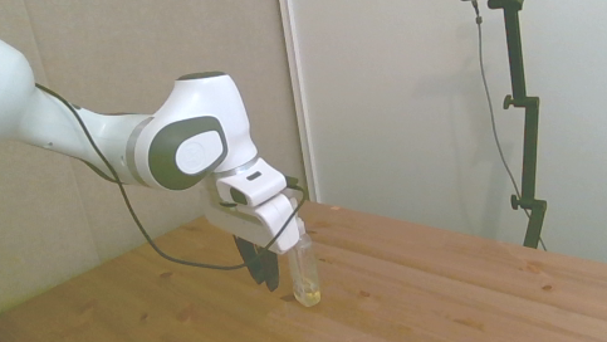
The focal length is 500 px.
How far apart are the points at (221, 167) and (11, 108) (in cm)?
27.1
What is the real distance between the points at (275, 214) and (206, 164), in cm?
11.7
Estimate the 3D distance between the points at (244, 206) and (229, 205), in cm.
4.1
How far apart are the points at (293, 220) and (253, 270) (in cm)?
16.1
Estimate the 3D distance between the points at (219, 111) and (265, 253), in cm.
22.7
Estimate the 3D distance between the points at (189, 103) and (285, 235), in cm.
21.7
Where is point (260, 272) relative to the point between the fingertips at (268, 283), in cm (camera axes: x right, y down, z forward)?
-1.3, -1.5, 1.1
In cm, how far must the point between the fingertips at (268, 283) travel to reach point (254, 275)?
2.5
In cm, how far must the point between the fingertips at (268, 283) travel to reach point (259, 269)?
2.6
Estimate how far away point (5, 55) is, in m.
0.446
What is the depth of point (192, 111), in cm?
62.4
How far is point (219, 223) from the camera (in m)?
0.783
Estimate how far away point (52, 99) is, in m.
0.586
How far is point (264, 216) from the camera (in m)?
0.657
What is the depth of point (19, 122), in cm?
47.5
